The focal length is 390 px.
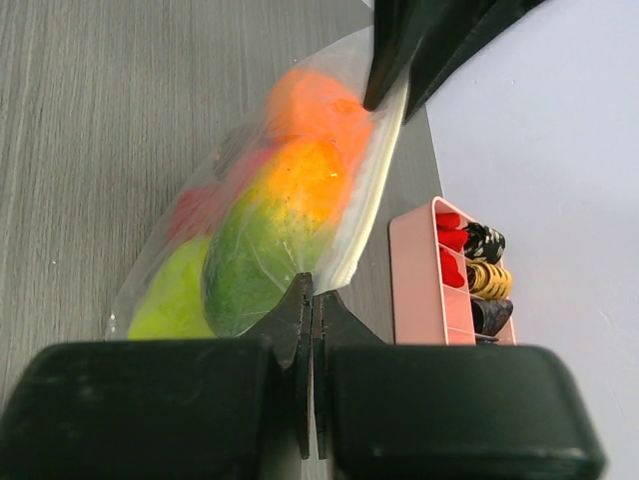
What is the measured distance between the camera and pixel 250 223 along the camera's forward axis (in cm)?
18.8

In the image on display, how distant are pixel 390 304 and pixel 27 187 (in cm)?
43.3

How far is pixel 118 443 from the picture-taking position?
3.0cm

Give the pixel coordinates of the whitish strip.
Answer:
[371,214]

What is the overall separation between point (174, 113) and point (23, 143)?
13.1 cm

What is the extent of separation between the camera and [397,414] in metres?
0.031

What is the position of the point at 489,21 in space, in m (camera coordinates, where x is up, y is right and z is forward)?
(0.094, 0.073, 0.167)

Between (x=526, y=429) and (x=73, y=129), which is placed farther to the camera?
(x=73, y=129)

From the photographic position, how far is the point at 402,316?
1.743ft

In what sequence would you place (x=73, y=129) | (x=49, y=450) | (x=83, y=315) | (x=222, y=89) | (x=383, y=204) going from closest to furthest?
1. (x=49, y=450)
2. (x=83, y=315)
3. (x=73, y=129)
4. (x=222, y=89)
5. (x=383, y=204)

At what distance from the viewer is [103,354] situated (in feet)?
0.114

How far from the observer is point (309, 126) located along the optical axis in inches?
8.59

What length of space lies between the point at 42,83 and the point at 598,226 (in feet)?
2.308

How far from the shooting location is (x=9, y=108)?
0.901ft

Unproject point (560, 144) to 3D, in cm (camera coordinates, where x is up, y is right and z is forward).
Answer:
(15.7, 39.5, 63.9)

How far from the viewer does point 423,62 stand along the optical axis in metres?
0.198

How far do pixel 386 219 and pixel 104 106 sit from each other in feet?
1.320

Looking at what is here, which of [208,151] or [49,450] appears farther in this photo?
[208,151]
